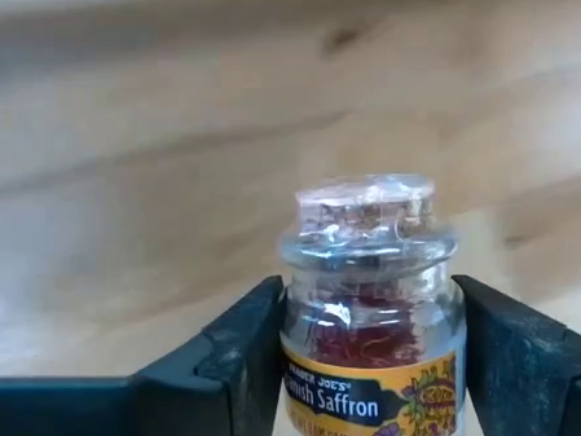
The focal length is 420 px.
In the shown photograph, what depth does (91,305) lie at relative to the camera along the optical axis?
4.75 inches

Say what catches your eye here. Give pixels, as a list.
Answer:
- small clear glass saffron jar (369,334)

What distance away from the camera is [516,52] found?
14.8cm

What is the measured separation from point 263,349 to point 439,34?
12.3 centimetres

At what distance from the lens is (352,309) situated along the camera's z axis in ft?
0.252

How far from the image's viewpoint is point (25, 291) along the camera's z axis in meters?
0.117

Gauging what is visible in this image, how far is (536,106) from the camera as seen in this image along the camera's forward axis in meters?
0.151

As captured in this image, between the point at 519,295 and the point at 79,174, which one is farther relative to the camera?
the point at 519,295

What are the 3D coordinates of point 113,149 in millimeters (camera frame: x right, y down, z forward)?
(-49, -19, 121)

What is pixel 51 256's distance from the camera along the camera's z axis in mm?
119

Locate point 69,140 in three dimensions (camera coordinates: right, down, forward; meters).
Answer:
(-0.060, -0.021, 0.119)

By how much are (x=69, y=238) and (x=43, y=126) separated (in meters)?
0.031

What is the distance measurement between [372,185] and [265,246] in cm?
5.4

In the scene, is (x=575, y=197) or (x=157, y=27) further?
(x=575, y=197)

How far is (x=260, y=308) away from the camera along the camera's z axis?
0.274 feet

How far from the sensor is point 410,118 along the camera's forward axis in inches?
5.50

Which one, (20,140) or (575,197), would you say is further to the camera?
(575,197)
